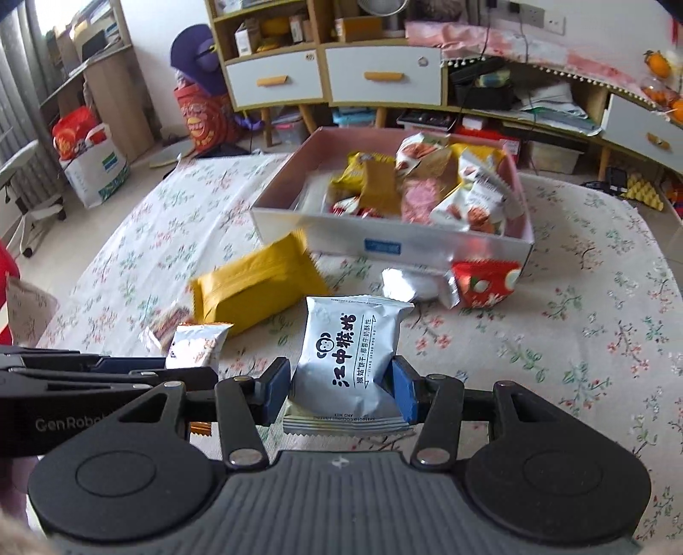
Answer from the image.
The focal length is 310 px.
Between the point at (597,247) and the point at (560,348), the one that comes first in depth is the point at (560,348).
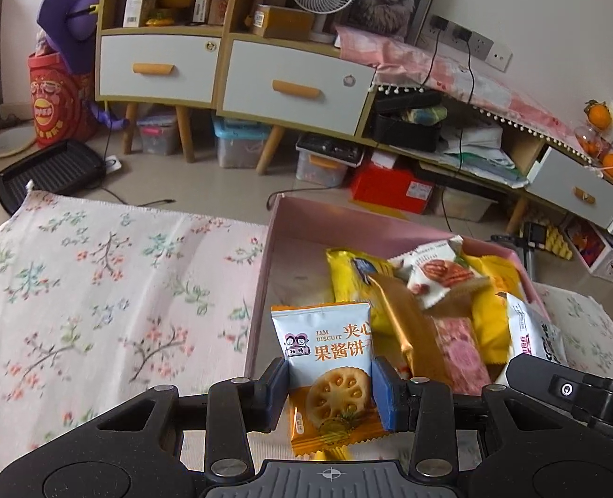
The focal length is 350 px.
Between the point at (224,377) and the point at (568,273), the one that comes first in depth is the point at (224,377).
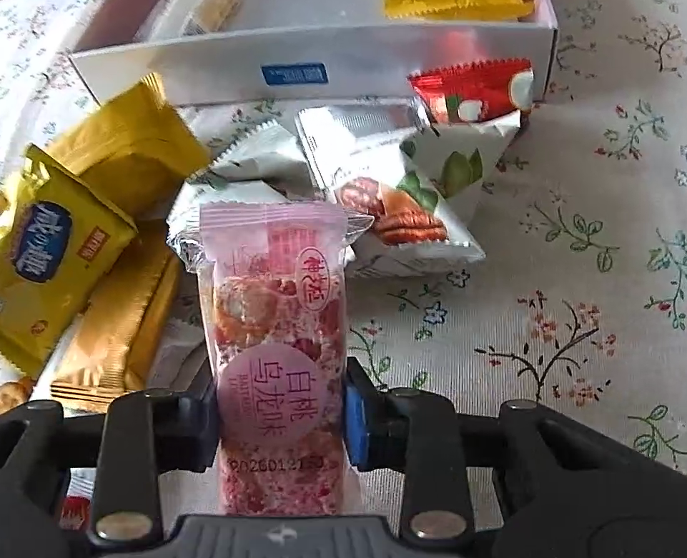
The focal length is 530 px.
Between the point at (125,235) and the point at (134,355), the one that comes first in depth is the point at (134,355).
